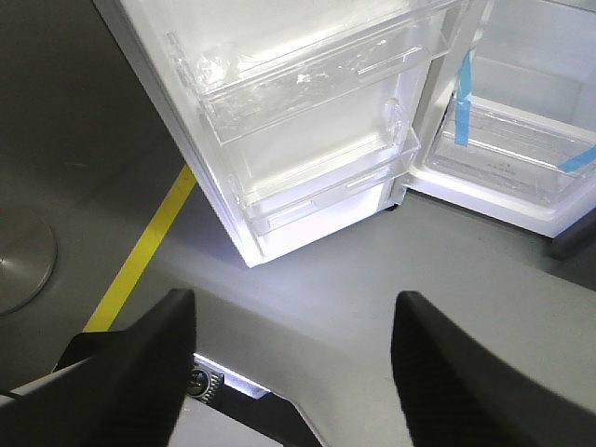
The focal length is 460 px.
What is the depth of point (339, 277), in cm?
110.1
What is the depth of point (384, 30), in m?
0.49
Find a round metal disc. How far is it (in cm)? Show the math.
Pixel: (20, 261)
Edges: (28, 208), (28, 303)
Size in pixels = 303 − 208 = 95 px
True size ≈ 24.8 cm
Depth = focal length × true size / size in pixels = 460 × 24.8 / 95 = 120.1 cm
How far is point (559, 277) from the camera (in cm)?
107.7
